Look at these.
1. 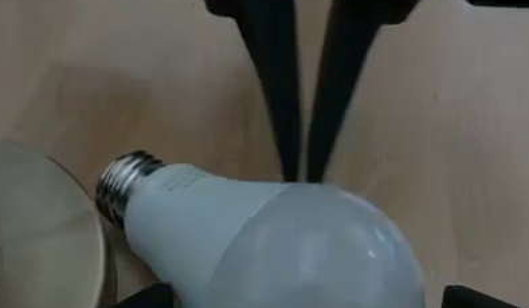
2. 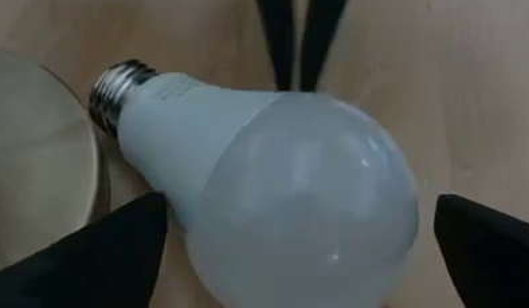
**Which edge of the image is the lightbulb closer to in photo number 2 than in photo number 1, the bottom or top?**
top

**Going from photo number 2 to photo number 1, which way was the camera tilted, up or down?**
up

